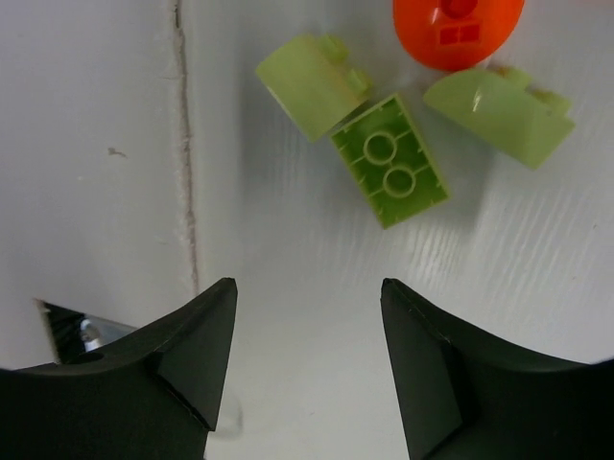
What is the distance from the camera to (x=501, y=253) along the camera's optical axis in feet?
0.576

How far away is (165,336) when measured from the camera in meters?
0.090

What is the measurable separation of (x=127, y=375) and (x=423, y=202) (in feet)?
0.413

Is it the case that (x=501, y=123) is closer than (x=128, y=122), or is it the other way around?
(x=501, y=123)

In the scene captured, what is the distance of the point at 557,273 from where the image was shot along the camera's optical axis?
0.172 m

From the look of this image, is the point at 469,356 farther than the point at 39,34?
No

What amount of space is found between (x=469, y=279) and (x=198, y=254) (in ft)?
0.493

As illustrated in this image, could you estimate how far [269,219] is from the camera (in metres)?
0.202

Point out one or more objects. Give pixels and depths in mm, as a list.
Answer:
- tabletop [182,144]: 193 mm
- green two-stud brick [389,159]: 151 mm

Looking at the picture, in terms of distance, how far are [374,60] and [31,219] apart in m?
0.231

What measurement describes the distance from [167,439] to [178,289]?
0.158 m

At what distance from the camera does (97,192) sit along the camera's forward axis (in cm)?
21.6

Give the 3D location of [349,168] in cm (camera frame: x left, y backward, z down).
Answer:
(-1.5, -15.5, -2.7)

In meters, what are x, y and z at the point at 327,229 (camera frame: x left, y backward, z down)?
(-0.007, -0.195, -0.003)

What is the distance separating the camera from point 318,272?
207mm

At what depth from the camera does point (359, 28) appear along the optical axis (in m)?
0.154

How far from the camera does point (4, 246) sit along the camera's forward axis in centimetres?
25.6

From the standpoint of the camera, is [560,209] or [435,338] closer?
[435,338]
